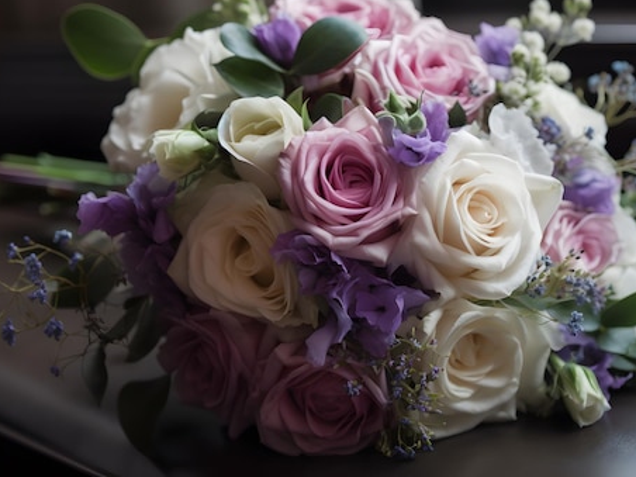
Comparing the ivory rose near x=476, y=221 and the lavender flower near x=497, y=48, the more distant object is the lavender flower.
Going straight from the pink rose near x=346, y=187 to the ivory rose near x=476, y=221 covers 5.7 centimetres.
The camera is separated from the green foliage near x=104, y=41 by 84.3 centimetres.
